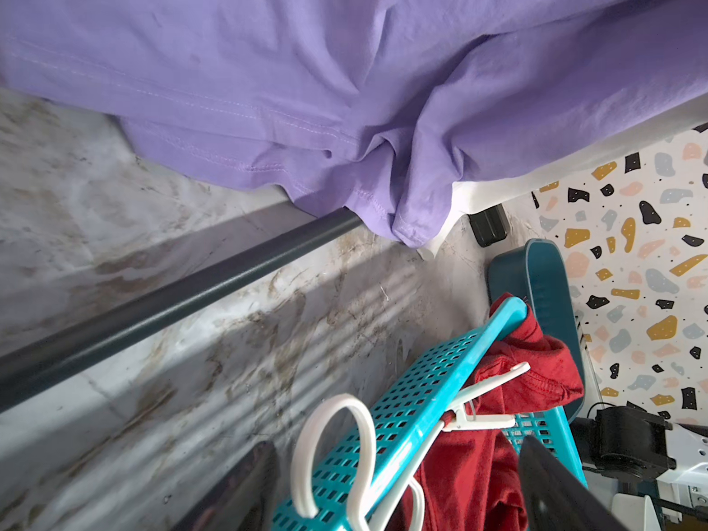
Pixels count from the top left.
**Question:** How much higher or lower than the tool line is the red garment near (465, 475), as seen by the wrist camera? Report lengths in millimeters.
**Answer:** Down by 129mm.

**Question:** Tell me the sideways offset of the red garment relative to the end effector. Report lengths in millimeters.
**Answer:** Right by 49mm.

**Question:** Need depth of the red garment from the camera. Report lengths in millimeters.
**Answer:** Roughly 222mm.

